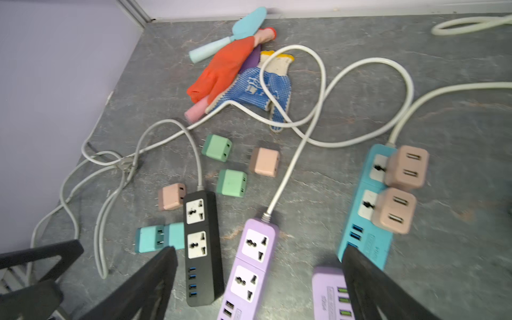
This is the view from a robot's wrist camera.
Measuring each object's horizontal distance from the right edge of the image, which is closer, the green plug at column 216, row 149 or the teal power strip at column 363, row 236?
the teal power strip
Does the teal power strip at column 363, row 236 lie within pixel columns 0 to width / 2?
no
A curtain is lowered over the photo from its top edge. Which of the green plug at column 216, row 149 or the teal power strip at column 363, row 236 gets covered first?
the green plug
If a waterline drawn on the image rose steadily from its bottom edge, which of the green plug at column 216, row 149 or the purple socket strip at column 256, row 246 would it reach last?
the green plug
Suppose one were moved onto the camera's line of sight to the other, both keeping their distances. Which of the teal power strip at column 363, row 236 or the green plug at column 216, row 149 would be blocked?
the green plug
